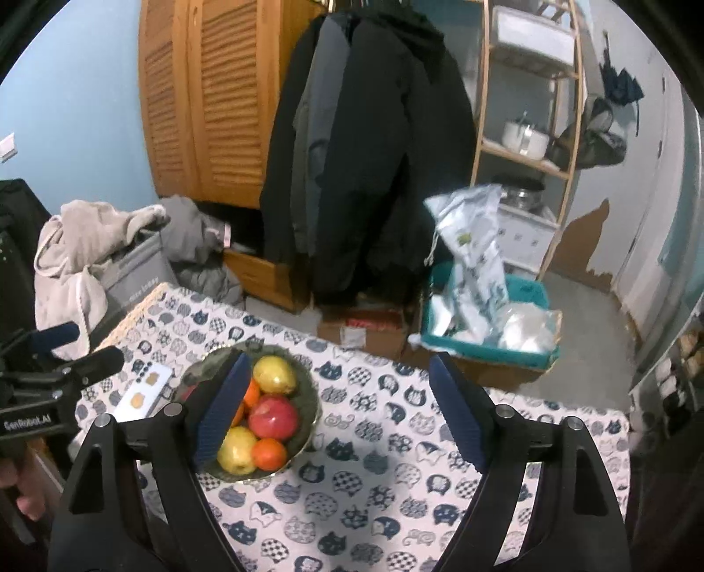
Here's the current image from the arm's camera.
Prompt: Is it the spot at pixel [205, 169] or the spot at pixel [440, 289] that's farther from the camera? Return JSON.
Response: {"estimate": "spot at pixel [205, 169]"}

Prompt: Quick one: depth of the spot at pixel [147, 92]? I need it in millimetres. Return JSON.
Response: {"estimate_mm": 681}

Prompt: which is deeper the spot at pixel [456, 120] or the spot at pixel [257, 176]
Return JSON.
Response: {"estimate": "spot at pixel [257, 176]"}

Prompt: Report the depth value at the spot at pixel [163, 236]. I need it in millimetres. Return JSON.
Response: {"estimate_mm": 738}

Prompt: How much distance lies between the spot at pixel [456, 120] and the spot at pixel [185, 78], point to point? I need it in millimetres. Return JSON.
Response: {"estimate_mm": 872}

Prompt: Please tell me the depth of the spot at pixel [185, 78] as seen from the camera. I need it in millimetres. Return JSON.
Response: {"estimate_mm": 597}

